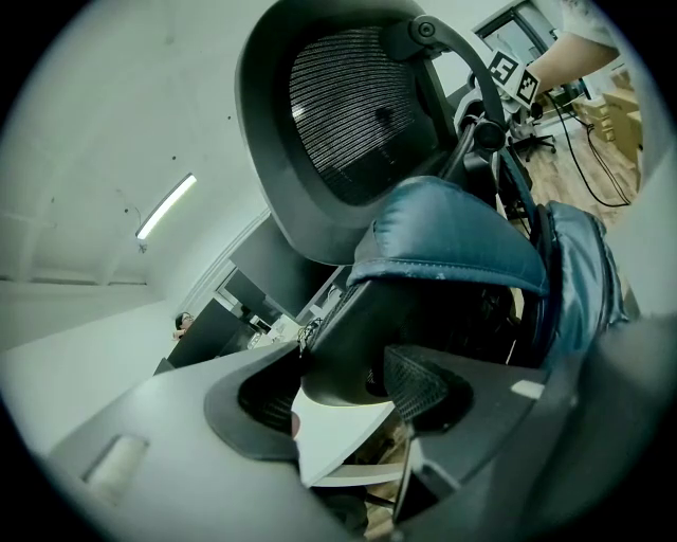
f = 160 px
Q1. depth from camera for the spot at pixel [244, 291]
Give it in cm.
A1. 87 centimetres

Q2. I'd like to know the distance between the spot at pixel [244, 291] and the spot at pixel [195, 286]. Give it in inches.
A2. 101 inches

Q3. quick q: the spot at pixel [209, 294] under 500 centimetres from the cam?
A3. yes

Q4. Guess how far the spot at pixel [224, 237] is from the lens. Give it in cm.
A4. 263 centimetres

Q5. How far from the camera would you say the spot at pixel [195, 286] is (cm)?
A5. 234 centimetres

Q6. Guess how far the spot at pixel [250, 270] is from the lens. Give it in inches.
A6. 19 inches

